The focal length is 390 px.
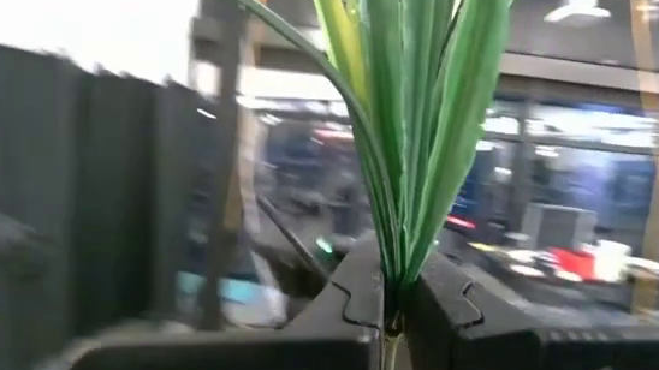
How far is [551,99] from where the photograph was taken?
3516 millimetres

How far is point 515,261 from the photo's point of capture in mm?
2467

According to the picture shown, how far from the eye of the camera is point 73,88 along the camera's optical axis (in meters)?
2.17

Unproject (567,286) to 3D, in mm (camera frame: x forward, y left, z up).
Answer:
(2264, -1454, -623)

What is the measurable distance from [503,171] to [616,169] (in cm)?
105.3

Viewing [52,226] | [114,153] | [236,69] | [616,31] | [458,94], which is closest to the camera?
[458,94]

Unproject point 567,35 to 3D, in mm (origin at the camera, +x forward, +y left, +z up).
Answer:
(3378, -2192, 1383)

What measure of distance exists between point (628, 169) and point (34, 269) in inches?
181.51

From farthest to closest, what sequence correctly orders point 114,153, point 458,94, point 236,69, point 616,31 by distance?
point 616,31, point 114,153, point 236,69, point 458,94

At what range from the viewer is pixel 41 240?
2162mm

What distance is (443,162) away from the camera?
81mm

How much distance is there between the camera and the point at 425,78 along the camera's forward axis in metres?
0.08

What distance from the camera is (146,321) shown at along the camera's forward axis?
2976 mm

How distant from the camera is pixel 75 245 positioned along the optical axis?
2395 millimetres

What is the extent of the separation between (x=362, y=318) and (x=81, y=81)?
2.65 m

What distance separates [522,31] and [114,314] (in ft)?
13.18

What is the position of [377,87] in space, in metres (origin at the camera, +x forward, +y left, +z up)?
(0.080, -0.010, 0.020)

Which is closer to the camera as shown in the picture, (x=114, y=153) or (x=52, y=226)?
(x=52, y=226)

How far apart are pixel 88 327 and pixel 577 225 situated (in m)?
3.64

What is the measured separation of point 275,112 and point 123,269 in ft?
6.00

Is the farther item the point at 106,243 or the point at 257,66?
the point at 257,66

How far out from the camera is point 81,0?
2.22 m

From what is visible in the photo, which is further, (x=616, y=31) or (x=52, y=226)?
(x=616, y=31)
